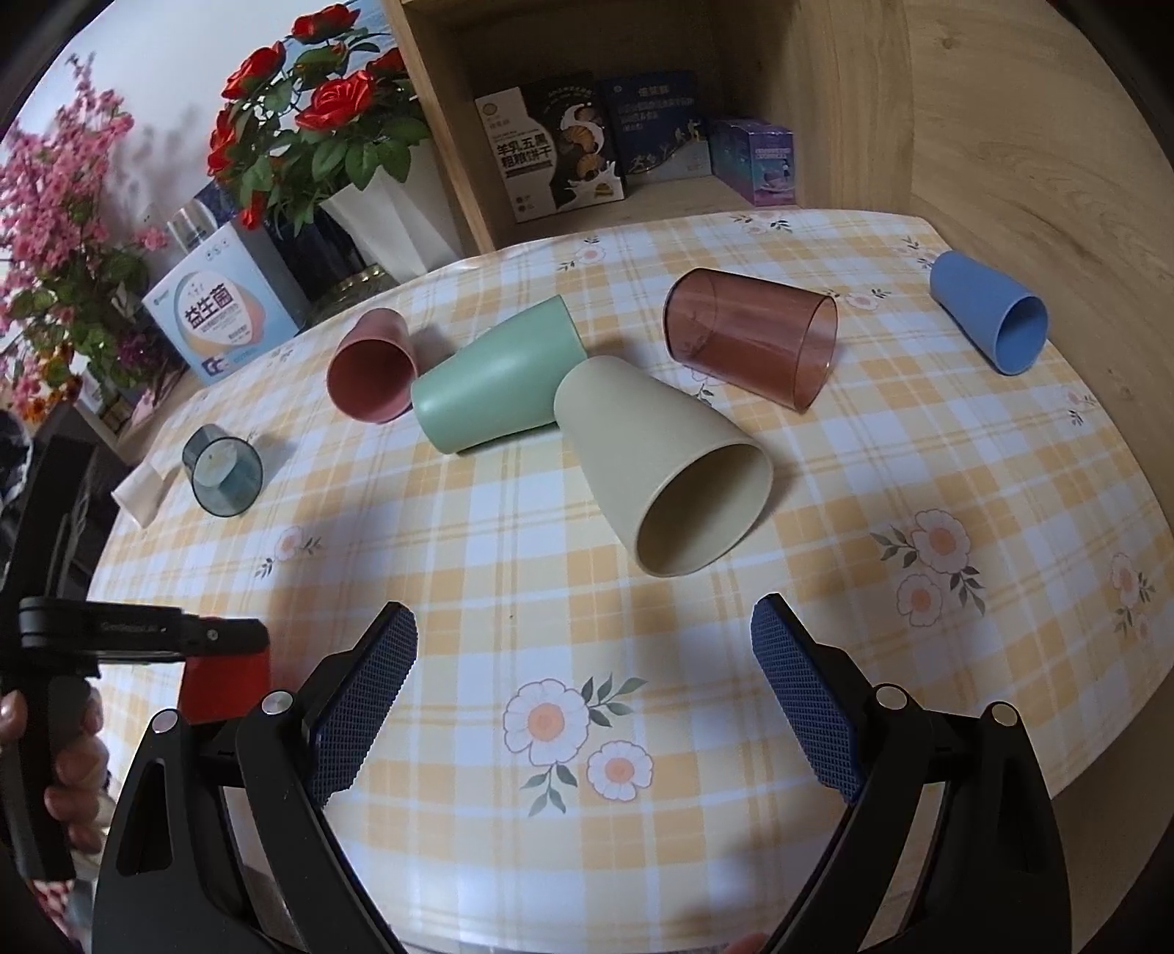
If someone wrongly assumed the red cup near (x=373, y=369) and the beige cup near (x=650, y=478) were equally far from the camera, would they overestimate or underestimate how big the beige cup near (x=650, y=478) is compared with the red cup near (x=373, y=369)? overestimate
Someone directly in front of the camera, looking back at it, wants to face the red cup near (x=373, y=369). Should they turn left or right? right
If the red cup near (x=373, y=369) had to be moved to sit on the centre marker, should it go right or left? right
